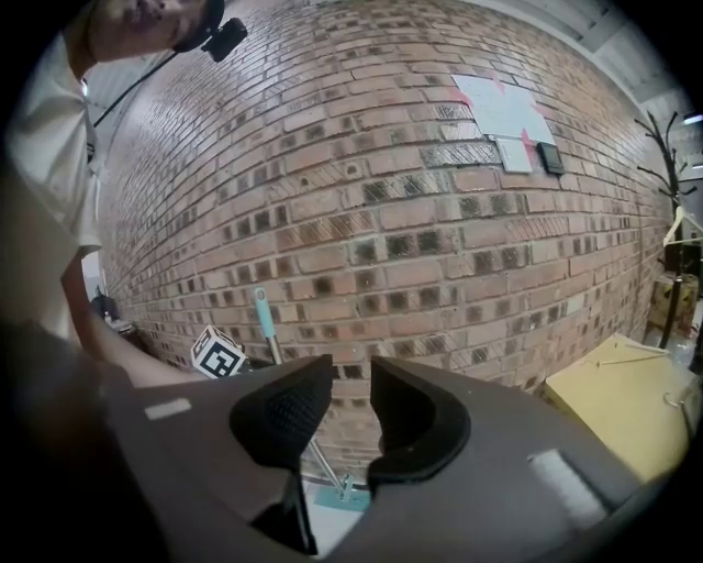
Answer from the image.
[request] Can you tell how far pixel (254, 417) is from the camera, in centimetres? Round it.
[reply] 4
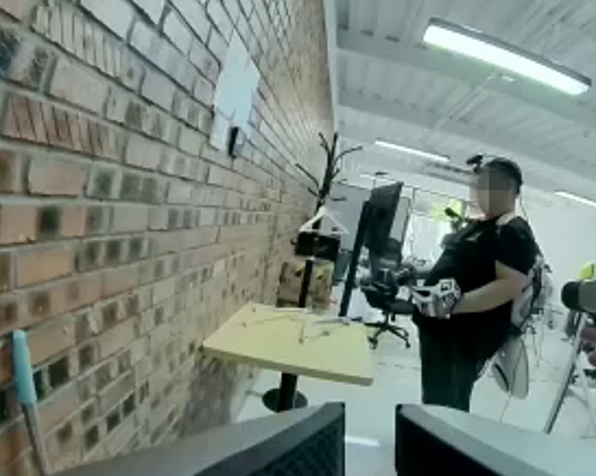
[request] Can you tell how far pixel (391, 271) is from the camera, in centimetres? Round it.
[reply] 352
